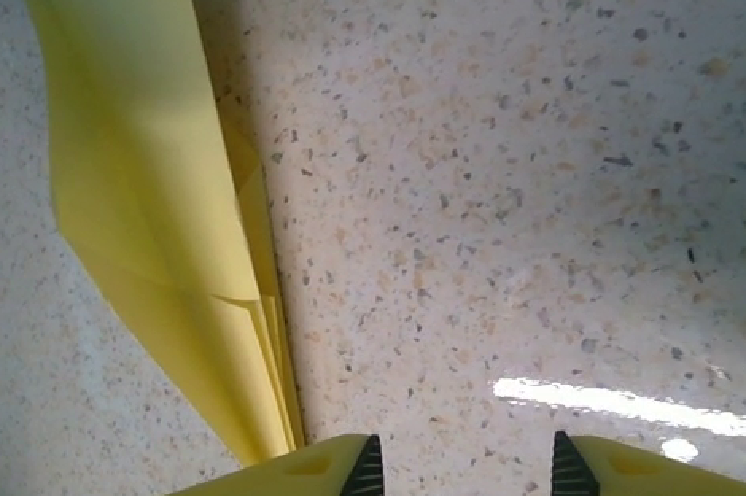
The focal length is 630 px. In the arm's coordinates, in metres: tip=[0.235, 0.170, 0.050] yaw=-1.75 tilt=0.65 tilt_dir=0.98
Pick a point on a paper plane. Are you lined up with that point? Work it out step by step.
Paper plane: pixel (155, 212)
Spot straight below the gripper: (590, 362)
Gap right in the picture ≈ -0.131 m
Gap up in the picture ≈ 0.022 m
Picture right, in the arm's axes = (cos(yaw), sin(yaw)) = (cos(-1.75), sin(-1.75)) = (-0.178, -0.984)
Picture up, in the arm's axes = (-sin(yaw), cos(yaw)) = (0.984, -0.178)
Move = gap right * picture right + gap up * picture up = -0.131 * (-0.178, -0.984) + 0.022 * (0.984, -0.178) = (0.045, 0.125) m
Goal = tip + move = (0.235, 0.170) + (0.045, 0.125) = (0.280, 0.295) m
Length of the move = sqrt(0.045^2 + 0.125^2) = 0.133 m
Lined up (within 0.02 m)? 0.133 >= 0.02, so no
